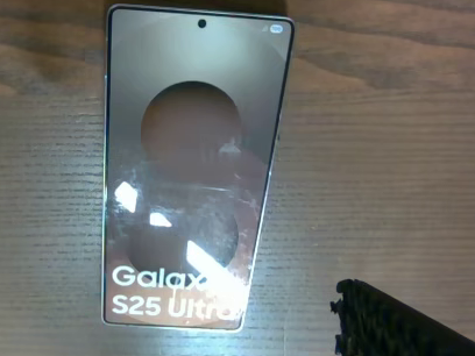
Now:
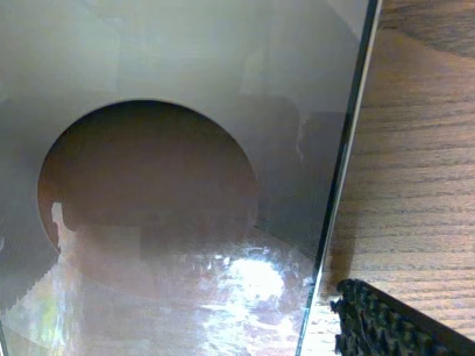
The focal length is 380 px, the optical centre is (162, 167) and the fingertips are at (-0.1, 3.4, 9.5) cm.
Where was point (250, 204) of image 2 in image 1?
[238, 133]
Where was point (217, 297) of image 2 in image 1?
[220, 183]
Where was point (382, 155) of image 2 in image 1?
[299, 117]
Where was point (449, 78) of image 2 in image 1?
[329, 82]
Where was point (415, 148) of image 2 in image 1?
[314, 114]
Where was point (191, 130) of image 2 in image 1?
[214, 95]
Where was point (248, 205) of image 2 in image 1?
[237, 134]
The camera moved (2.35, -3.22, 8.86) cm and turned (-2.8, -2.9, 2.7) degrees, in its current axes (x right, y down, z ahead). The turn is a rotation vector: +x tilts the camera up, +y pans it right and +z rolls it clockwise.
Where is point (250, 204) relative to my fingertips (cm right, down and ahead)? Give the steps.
Match in image 1: (238, 133)
Lens distortion: small
Corrected for the turn = (238, 133) rotated by (2.8, 2.9, -2.7) degrees = (257, 110)
Parallax in y = 110 - 204 = -94 px
Pixels from centre = 110 - 167 = -57 px
Depth = (focal length * move down - pixels from centre * move ahead) / parallax = (380 * (-3.22) - (-57) * 8.86) / (-94) = (-1223.6 - (-505.02)) / (-94) = -718.58 / (-94) = 7.6 cm
Right of the camera = (x - centre x) * depth / focal length = (250 - 162) * 7.6 / 380 = 1.8 cm
Down from the camera = (y - centre y) * depth / focal length = (204 - 167) * 7.6 / 380 = 0.7 cm
Offset = (right, down, depth) - fingertips = (1.8, 0.7, 7.6) - (-0.1, 3.4, 9.5) = (1.9, -2.7, -1.9) cm
If I closed now, would that point be between the fingertips? no
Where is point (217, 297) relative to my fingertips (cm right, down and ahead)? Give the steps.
Match in image 1: (220, 183)
Lens distortion: small
Corrected for the turn = (220, 183) rotated by (2.8, 2.9, -2.7) degrees = (240, 161)
Parallax in y = 161 - 297 = -136 px
Pixels from centre = 161 - 167 = -6 px
Depth = (focal length * move down - pixels from centre * move ahead) / parallax = (380 * (-3.22) - (-6) * 8.86) / (-136) = (-1223.6 - (-53.16)) / (-136) = -1170.44 / (-136) = 8.6 cm
Right of the camera = (x - centre x) * depth / focal length = (217 - 162) * 8.6 / 380 = 1.2 cm
Down from the camera = (y - centre y) * depth / focal length = (297 - 167) * 8.6 / 380 = 2.9 cm
Offset = (right, down, depth) - fingertips = (1.2, 2.9, 8.6) - (-0.1, 3.4, 9.5) = (1.3, -0.5, -0.9) cm
If I closed now, would that point be between the fingertips? yes
